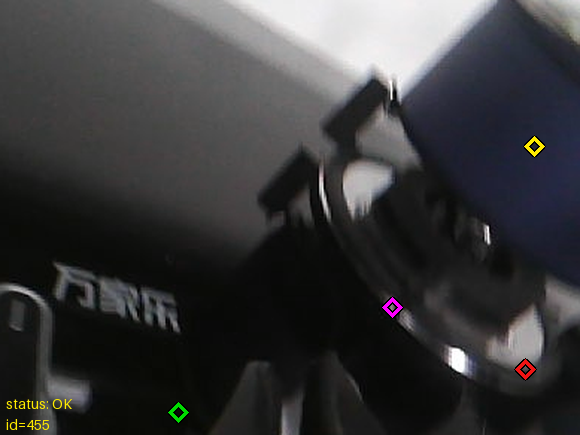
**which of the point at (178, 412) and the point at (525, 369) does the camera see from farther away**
the point at (525, 369)

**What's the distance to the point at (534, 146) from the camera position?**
about 33.5 cm

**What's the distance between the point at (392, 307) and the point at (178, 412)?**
about 14.9 cm

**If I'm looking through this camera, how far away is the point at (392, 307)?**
about 35.0 cm

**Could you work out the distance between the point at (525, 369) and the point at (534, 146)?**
about 12.4 cm

